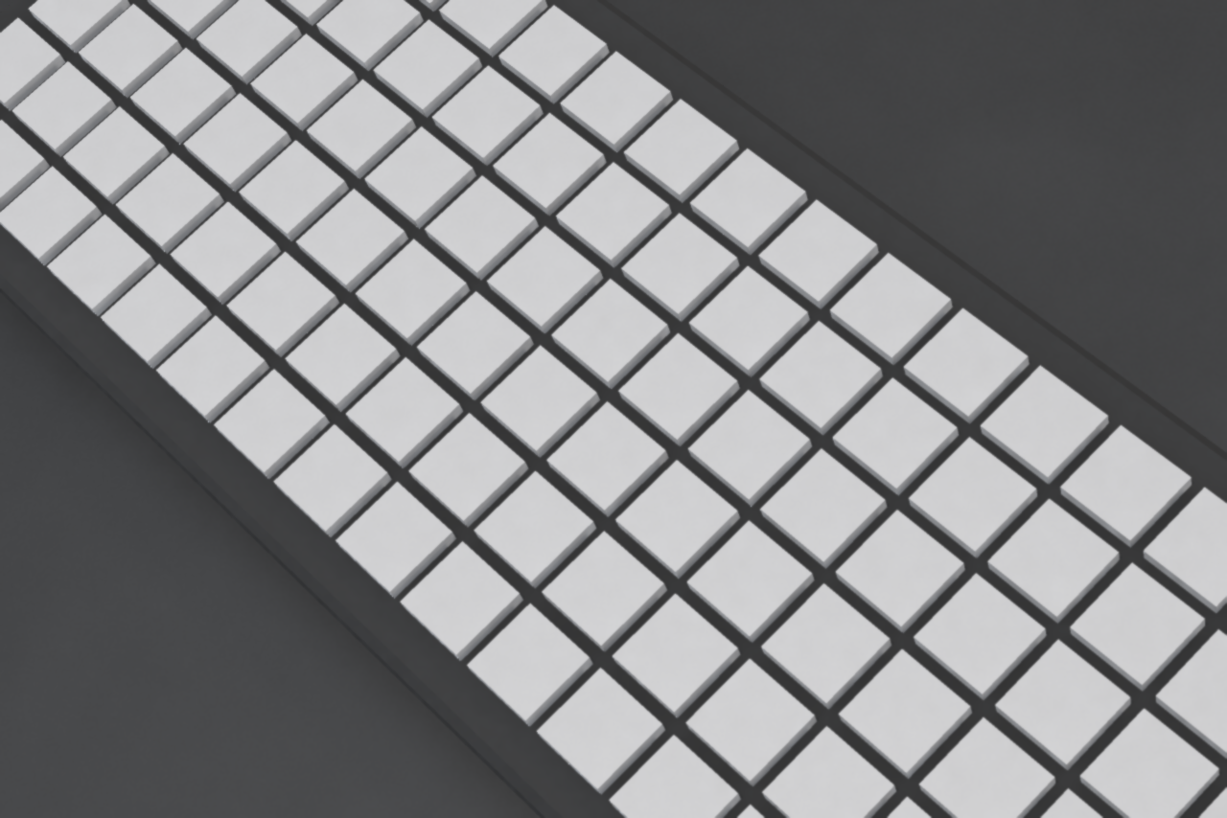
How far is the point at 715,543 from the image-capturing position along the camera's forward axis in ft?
1.504

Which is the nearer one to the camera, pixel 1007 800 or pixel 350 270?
pixel 1007 800

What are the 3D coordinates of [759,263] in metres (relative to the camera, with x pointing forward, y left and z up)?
(0.484, -0.028, 0.028)

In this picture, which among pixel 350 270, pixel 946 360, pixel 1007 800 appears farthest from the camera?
pixel 350 270

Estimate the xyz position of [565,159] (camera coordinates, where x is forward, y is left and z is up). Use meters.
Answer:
(0.502, 0.010, 0.050)

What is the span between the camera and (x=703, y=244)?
0.485 m

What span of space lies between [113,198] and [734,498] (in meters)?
0.153

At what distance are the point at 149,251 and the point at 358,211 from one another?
0.046 metres

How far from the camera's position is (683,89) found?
50.7 cm

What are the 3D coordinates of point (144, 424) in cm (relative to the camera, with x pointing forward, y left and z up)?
(49.9, 9.3, -0.3)

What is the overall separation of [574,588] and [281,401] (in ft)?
0.243

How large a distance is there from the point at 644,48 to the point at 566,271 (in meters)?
0.055

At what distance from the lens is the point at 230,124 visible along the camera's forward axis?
0.524m

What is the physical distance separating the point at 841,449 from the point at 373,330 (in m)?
0.097

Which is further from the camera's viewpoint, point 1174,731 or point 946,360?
point 946,360

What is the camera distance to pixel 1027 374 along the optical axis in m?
0.461

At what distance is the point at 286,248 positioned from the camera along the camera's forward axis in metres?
0.510

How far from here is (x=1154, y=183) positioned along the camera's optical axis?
1.607 ft

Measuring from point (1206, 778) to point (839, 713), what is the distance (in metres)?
0.063

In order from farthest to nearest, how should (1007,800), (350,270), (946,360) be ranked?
(350,270), (946,360), (1007,800)

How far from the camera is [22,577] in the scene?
504mm

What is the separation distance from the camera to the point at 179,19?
1.772ft
